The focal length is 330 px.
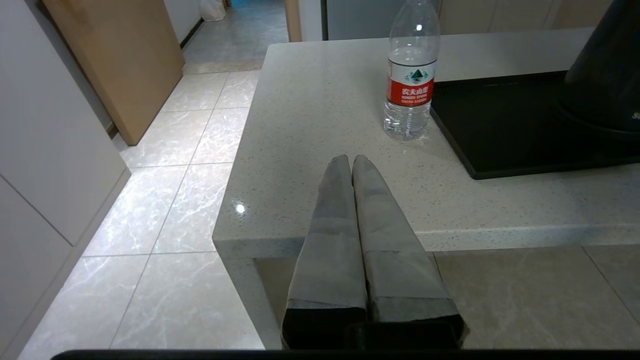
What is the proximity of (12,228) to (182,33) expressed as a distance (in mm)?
3075

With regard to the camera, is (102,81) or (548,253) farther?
(102,81)

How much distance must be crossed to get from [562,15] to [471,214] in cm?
193.5

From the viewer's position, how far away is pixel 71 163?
1.475 metres

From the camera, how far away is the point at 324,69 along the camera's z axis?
0.720 meters

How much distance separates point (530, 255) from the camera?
1249 millimetres

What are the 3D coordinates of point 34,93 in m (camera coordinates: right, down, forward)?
(-1.158, -0.363, 1.297)

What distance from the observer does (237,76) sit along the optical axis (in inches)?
117.25

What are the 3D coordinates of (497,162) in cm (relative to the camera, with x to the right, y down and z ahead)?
(24.5, -2.9, 45.1)

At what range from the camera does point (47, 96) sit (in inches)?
53.32

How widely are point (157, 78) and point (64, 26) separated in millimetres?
931

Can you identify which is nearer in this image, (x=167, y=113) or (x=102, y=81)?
(x=102, y=81)

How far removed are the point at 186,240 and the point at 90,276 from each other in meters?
0.422

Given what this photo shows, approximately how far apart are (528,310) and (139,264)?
61.93 inches

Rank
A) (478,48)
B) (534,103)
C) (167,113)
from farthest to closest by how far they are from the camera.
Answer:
(167,113), (478,48), (534,103)

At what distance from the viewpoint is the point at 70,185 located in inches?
57.64

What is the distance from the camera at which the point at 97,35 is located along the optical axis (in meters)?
1.817

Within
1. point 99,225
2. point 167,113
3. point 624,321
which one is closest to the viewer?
point 624,321

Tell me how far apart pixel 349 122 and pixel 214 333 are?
1.040 meters

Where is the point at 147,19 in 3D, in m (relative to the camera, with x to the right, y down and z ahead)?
(-1.315, -1.241, 2.434)

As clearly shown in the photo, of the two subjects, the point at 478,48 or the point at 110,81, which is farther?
the point at 110,81

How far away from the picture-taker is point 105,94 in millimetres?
1889

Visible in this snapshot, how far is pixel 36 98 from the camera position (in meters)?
1.307
